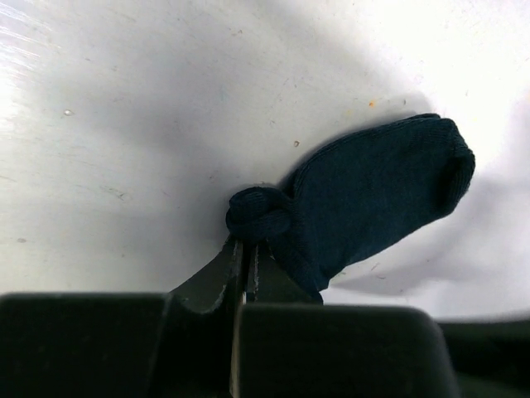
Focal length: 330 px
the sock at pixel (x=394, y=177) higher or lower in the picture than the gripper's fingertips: Higher.
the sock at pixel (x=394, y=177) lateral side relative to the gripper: Right.
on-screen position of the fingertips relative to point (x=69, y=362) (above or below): Above.
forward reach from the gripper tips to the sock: 4.1 cm.
